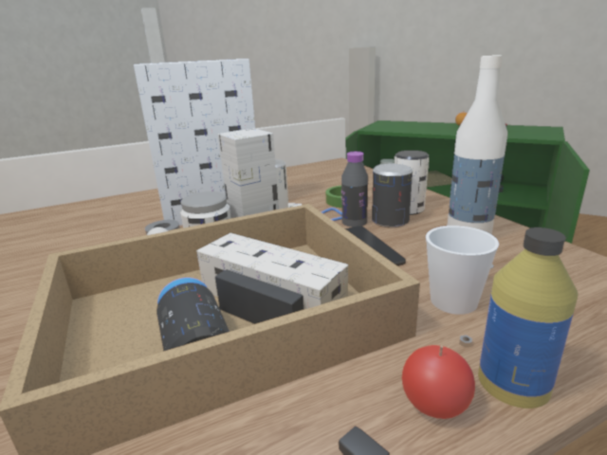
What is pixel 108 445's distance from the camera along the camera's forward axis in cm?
35.8

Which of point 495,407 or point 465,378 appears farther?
point 495,407

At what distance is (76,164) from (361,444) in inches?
37.32

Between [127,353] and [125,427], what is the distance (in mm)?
126

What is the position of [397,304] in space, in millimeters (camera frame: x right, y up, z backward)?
(105, -86, -448)

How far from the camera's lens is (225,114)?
785 millimetres

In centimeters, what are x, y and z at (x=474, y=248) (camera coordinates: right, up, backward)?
(22.9, -2.9, -53.6)

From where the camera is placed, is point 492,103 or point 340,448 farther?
point 492,103

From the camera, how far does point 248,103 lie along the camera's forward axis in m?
0.793

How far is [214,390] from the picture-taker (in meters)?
0.385

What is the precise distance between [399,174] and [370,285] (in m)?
0.278

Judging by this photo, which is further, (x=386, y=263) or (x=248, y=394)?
(x=386, y=263)

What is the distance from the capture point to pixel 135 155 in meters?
1.035

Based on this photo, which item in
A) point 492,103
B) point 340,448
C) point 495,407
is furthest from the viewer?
point 492,103

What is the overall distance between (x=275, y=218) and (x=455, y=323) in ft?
1.059

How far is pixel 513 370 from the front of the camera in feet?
1.207

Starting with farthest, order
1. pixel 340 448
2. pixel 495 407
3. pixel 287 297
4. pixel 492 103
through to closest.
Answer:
pixel 492 103 → pixel 287 297 → pixel 495 407 → pixel 340 448

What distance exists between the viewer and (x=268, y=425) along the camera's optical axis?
0.374 meters

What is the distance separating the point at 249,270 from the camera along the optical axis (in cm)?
51.2

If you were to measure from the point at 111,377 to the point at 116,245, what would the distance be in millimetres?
287

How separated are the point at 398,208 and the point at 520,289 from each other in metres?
0.421

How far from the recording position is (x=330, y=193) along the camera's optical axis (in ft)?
2.971

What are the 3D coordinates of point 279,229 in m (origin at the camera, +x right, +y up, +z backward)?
(-0.041, -0.004, -0.683)
